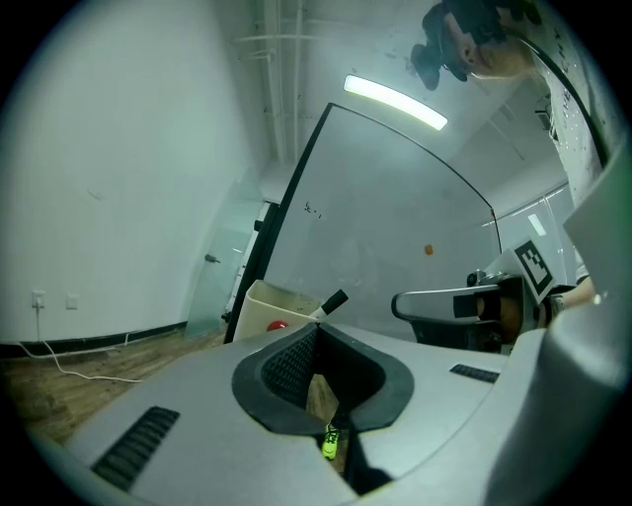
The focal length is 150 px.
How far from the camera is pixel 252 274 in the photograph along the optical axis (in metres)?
0.28

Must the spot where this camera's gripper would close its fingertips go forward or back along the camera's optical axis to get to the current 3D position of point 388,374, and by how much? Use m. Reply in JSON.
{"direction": "back", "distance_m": 0.061}

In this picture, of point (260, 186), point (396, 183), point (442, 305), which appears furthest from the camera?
point (260, 186)

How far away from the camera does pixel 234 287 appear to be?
233.0cm

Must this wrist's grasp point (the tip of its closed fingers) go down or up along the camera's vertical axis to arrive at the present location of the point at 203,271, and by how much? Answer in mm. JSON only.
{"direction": "down", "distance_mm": 193}

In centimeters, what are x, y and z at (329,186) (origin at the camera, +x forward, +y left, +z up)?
(37.2, -3.6, 17.4)

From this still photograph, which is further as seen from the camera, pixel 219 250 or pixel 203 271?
pixel 219 250

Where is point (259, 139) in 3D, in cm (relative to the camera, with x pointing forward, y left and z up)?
(208.7, 95.4, 190.4)

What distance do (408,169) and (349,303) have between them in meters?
0.52

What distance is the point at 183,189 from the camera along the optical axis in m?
1.14

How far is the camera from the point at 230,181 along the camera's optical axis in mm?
1825

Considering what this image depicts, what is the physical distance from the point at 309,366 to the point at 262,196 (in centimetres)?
291.1

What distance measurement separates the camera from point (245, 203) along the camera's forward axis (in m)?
2.25

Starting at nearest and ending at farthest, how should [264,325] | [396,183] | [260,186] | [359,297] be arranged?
[264,325]
[359,297]
[396,183]
[260,186]

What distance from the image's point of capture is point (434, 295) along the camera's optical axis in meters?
0.11

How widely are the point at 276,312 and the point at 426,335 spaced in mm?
187

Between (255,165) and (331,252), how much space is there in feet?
8.80

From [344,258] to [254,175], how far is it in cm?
263.5

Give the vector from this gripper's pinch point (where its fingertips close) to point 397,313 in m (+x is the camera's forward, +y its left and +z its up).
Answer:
(0.021, -0.073, -0.008)

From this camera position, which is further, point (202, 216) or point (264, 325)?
point (202, 216)

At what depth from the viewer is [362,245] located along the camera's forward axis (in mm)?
353

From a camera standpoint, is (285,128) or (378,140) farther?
(285,128)

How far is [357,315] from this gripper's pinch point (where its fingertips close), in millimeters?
241

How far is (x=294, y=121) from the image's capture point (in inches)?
75.25

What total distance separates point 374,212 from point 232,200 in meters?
2.19

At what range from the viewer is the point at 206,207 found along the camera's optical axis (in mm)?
1554

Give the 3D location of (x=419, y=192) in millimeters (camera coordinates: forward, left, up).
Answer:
(444, -365, 212)
